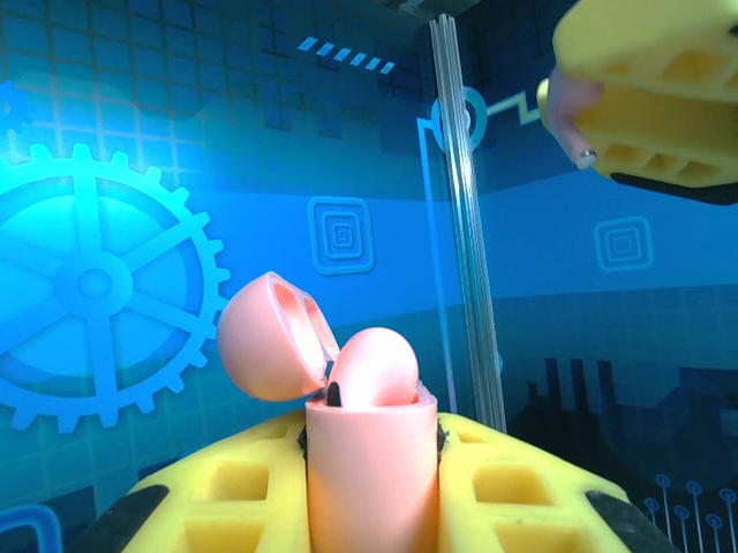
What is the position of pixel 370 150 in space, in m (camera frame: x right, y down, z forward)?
(0.003, -0.203, 0.725)

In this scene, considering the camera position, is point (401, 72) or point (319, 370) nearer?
point (319, 370)

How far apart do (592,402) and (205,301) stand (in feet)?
1.958

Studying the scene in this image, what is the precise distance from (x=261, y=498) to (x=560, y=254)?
0.735 m

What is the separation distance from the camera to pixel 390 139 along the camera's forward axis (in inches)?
29.77

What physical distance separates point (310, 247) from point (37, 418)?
361 millimetres

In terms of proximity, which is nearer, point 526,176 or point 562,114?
point 562,114

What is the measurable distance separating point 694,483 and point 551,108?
701 millimetres

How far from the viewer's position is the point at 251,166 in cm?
58.7

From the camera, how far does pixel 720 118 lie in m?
0.127

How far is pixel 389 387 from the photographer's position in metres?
0.070

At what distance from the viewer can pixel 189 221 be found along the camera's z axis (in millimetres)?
527

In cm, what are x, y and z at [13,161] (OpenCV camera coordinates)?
(-34.0, -10.9, 42.4)

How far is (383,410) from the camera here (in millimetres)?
63

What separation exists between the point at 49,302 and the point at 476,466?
48.9 centimetres

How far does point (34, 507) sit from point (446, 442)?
0.497 metres

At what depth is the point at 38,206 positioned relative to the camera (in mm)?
434

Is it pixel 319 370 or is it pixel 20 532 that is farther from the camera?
pixel 20 532

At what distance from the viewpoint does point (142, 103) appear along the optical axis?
506mm

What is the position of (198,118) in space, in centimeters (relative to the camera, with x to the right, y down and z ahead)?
(-20.8, -19.3, 54.6)

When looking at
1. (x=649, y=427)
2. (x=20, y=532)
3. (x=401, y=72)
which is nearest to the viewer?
(x=20, y=532)

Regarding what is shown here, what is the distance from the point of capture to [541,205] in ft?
2.435

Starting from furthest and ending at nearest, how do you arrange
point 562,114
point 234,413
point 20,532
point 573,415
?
point 573,415 → point 234,413 → point 20,532 → point 562,114
